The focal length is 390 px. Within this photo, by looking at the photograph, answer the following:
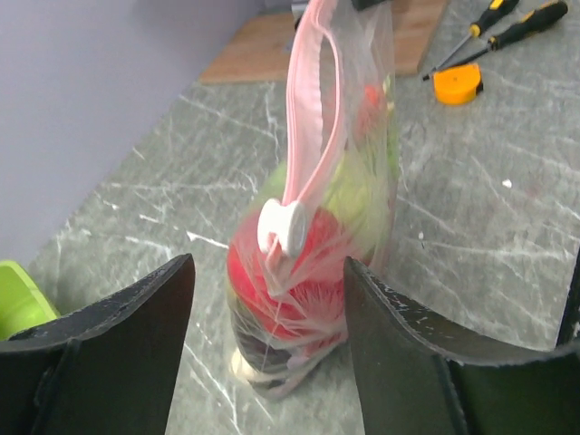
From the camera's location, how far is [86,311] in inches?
3.55

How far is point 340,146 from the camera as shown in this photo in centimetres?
20.4

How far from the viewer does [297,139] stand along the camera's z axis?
0.625 feet

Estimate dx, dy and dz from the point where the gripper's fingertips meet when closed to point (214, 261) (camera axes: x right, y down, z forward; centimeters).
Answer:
(-8.7, 3.7, 34.2)

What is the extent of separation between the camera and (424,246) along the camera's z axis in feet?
1.319

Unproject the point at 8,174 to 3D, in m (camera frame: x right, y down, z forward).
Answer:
(-0.433, -0.066, 0.589)

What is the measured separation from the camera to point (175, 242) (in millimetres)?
537

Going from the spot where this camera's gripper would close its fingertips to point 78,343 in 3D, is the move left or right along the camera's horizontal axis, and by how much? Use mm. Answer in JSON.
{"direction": "left", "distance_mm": 29}

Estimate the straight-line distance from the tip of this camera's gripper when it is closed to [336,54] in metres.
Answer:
0.140

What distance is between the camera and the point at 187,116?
74.0 cm

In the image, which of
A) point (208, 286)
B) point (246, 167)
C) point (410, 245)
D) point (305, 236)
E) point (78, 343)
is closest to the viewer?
point (78, 343)

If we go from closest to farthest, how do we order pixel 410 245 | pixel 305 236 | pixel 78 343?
pixel 78 343
pixel 305 236
pixel 410 245

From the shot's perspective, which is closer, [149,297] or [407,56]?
[149,297]

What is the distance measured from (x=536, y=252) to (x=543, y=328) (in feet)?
0.240

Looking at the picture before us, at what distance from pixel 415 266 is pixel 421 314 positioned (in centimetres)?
31.6

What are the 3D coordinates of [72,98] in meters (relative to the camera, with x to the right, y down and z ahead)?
(-0.361, -0.197, 0.638)

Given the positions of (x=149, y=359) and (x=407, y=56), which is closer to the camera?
(x=149, y=359)

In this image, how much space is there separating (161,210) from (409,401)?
56.8cm

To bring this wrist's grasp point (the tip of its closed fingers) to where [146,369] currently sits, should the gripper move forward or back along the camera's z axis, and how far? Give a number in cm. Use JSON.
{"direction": "back", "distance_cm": 5.5}

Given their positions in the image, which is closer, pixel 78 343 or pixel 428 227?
pixel 78 343

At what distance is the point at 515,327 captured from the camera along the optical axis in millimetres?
327

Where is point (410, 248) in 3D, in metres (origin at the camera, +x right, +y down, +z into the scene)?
(0.124, 0.032, 0.406)

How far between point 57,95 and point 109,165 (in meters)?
0.144

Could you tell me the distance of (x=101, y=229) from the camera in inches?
24.18

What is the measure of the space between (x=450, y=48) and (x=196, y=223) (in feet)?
1.492

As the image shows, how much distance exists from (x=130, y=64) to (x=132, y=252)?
0.367 meters

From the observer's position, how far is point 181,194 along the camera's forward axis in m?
0.598
